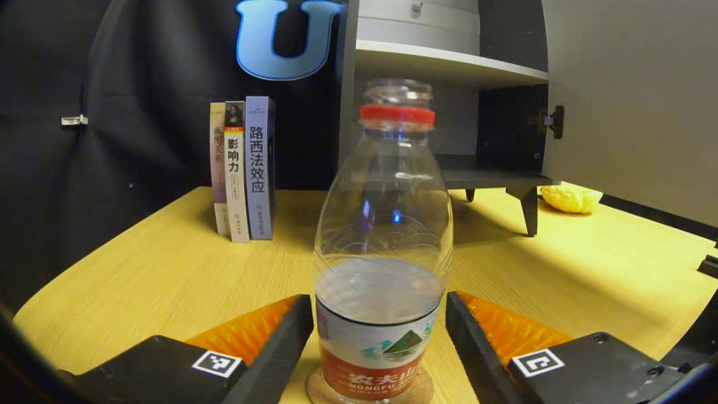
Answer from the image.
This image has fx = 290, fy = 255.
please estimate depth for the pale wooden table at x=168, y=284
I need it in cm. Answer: It's about 29.2 cm away.
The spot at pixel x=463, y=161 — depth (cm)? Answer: The camera is 53.6 cm from the spot at pixel x=463, y=161.
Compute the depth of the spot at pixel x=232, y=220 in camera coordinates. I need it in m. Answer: 0.424 m, roughly.
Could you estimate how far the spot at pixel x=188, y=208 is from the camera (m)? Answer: Around 0.552 m.
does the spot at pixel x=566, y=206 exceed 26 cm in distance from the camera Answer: yes
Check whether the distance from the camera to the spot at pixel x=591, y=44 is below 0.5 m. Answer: yes
